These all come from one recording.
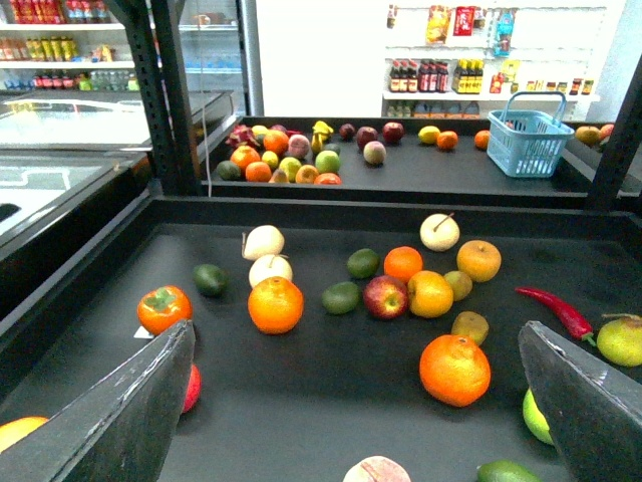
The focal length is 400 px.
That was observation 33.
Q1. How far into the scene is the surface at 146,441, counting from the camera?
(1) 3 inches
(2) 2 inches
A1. 1

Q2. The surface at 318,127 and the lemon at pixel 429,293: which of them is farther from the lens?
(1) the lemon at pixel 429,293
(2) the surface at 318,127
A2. 2

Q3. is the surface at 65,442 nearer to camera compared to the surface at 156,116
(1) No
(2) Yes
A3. 2

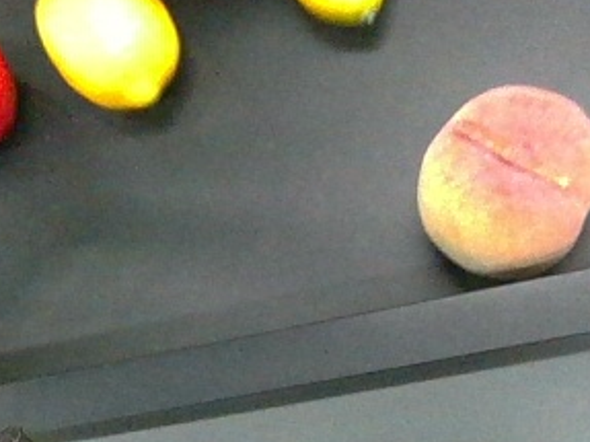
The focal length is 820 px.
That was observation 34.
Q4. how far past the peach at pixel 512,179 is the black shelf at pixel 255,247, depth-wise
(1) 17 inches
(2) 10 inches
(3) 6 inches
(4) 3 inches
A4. 4

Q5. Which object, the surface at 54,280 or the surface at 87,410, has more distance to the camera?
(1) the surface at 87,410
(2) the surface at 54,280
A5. 2

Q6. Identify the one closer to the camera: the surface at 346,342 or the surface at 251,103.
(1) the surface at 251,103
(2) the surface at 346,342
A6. 2

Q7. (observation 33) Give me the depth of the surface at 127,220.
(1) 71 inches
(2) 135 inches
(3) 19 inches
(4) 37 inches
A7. 4

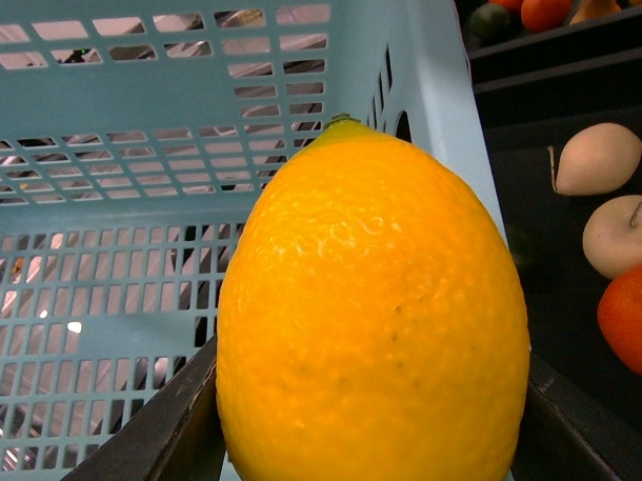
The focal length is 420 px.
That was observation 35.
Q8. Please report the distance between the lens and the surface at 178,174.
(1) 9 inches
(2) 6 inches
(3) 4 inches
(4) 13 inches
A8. 4

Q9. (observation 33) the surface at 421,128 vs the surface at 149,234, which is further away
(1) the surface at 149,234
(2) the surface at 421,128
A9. 2

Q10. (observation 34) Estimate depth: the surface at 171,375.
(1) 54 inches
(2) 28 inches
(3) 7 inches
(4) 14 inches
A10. 4

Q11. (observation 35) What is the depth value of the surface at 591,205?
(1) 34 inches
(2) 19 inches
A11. 2

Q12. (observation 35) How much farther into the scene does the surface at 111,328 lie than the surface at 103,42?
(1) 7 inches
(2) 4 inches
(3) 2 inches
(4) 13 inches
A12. 2

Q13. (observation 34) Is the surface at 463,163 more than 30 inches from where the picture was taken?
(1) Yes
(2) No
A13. 2

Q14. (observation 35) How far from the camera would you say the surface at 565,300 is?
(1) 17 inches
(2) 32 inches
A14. 1

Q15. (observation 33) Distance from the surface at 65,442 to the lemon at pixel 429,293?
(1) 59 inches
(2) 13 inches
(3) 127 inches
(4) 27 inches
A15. 4

